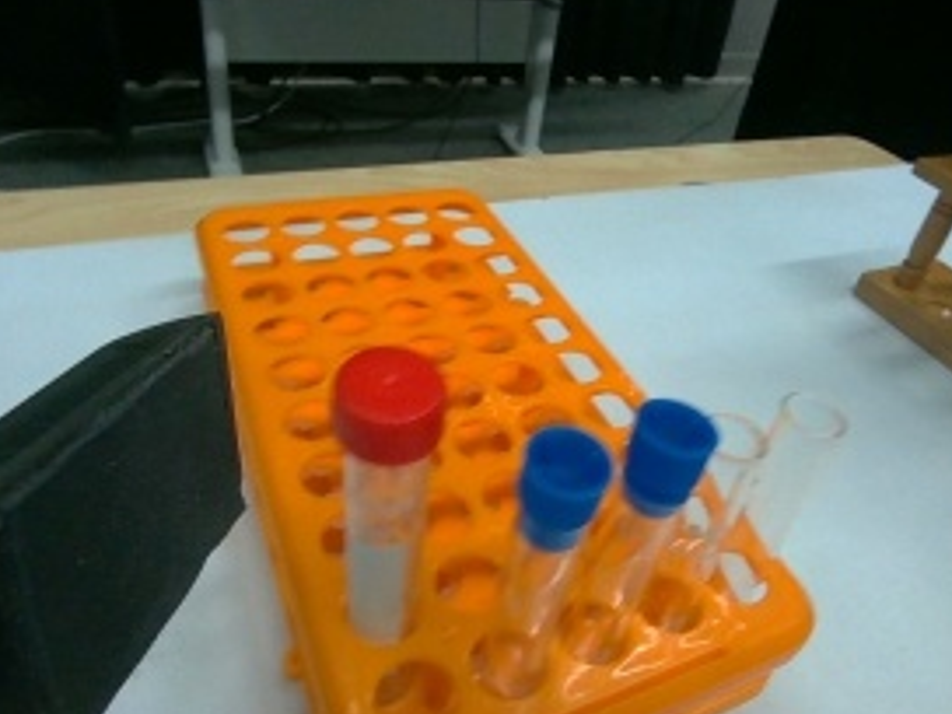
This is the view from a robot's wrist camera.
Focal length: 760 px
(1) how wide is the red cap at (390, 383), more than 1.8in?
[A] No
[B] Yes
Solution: [A] No
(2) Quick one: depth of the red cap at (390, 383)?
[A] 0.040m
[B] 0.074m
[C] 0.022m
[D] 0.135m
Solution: [D] 0.135m
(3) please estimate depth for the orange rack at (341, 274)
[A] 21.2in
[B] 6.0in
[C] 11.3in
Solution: [C] 11.3in
